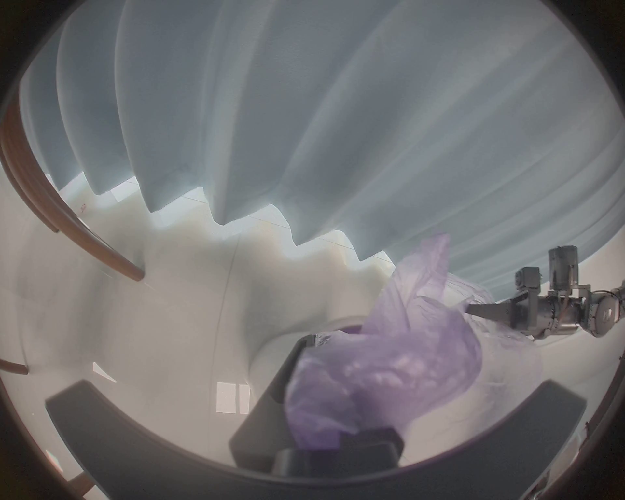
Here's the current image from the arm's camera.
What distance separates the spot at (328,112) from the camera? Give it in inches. about 8.6 in
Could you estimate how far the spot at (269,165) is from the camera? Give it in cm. about 27.7 cm
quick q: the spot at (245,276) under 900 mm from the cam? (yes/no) yes
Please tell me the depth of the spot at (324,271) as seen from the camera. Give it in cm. about 47.4 cm
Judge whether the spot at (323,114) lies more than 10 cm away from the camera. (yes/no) yes
